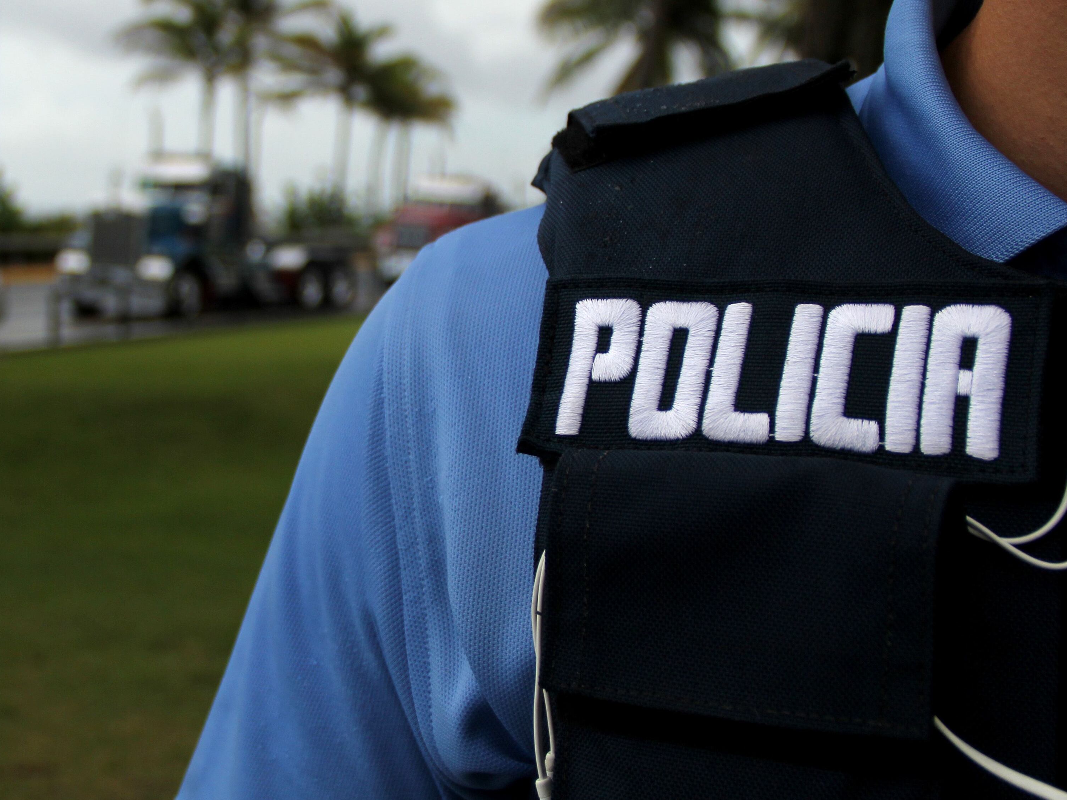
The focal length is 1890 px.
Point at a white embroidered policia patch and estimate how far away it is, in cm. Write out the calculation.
Position in the image: (791, 373)
Edge pixels: (538, 373), (1033, 377)
Size in the image = √((1033 - 538)² + (377 - 373)²) = 495 px
Physical size ≈ 12.7 cm
Distance = focal length × physical size / size in the image = 1890 × 12.7 / 495 = 48.5 cm
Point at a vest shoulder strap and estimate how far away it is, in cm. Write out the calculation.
Position in the image: (689, 110)
Edge pixels: (554, 146), (850, 67)
Size in the image = √((850 - 554)² + (146 - 67)²) = 306 px
Physical size ≈ 8.7 cm
Distance = focal length × physical size / size in the image = 1890 × 8.7 / 306 = 53.7 cm
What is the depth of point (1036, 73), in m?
0.51
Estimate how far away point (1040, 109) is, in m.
0.51
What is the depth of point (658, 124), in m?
0.54
